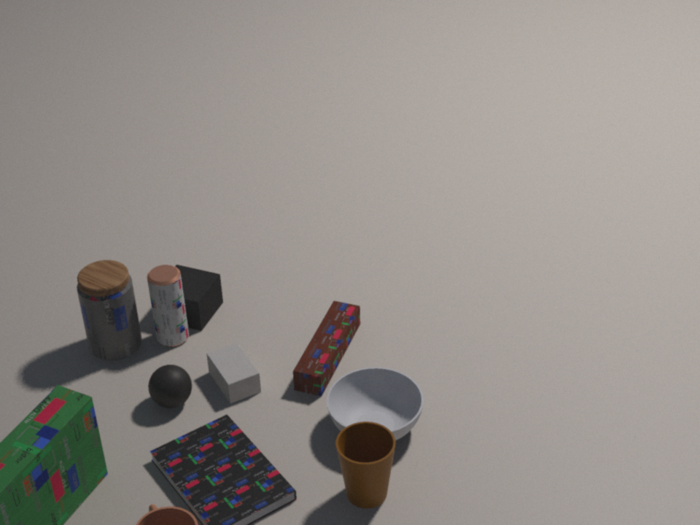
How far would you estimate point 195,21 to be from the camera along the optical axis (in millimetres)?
2951

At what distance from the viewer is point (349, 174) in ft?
7.762

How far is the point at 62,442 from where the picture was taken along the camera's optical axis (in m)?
1.603

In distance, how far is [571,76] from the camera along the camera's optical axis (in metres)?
2.672

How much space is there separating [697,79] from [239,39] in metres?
1.064

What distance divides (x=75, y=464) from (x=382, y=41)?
150.3 centimetres

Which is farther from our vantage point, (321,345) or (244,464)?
(321,345)

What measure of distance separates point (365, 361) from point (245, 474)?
31.2 cm

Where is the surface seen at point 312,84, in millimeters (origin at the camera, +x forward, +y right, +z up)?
(2673, -84, 399)

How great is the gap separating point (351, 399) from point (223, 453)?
8.47 inches

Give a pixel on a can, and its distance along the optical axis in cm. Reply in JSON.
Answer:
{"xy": [168, 305], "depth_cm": 190.1}

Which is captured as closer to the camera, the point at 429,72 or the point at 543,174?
the point at 543,174

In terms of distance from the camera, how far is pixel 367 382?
1828 millimetres

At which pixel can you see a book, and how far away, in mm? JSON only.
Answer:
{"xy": [222, 475], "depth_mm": 1700}

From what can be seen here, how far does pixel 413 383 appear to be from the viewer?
1793mm

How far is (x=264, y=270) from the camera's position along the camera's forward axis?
6.948 feet

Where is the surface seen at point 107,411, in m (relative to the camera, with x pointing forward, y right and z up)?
(1.838, -0.373, -0.229)

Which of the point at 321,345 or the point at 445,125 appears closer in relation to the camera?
the point at 321,345

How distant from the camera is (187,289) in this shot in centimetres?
197.7
